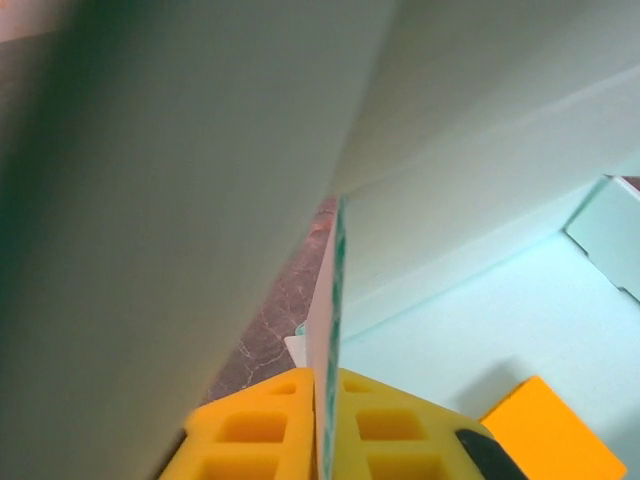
1. depth check: the spot at <485, 305> vs the spot at <519, 430>, which is farther
Answer in a sentence.
As for the spot at <485, 305> and the spot at <519, 430>, the farther away is the spot at <485, 305>.
2. How far does the spot at <279, 280> lie from the point of view of this shot? (Unit: centimeters) Answer in a sentence.
The spot at <279, 280> appears at a camera distance of 19.6 centimetres.
3. Give me the direct distance from the spot at <279, 280> to the spot at <577, 295>. (Unit: centimeters) Answer in a sentence.
distance from the spot at <279, 280> to the spot at <577, 295> is roughly 13.8 centimetres
4. Next: the spot at <355, 443> or the spot at <249, 324>, which is closer to the camera? Answer in a sentence.
Of the two, the spot at <355, 443> and the spot at <249, 324>, the one nearest the camera is the spot at <355, 443>.
5. Find the distance between the spot at <577, 295> and the camera. (Unit: centimeters) Answer in a sentence.
As far as I can tell, the spot at <577, 295> is 17.7 centimetres from the camera.
6. From this vantage point, how far off is the spot at <576, 374>? (Unit: centimeters) Answer in a sentence.
Relative to the camera, the spot at <576, 374> sits at a depth of 15.9 centimetres.
7. I want to know how far the spot at <519, 430> is from the spot at <485, 305>. (Unit: centimeters) Reply in plain English.
Straight-line distance, the spot at <519, 430> to the spot at <485, 305>: 5.3 centimetres.
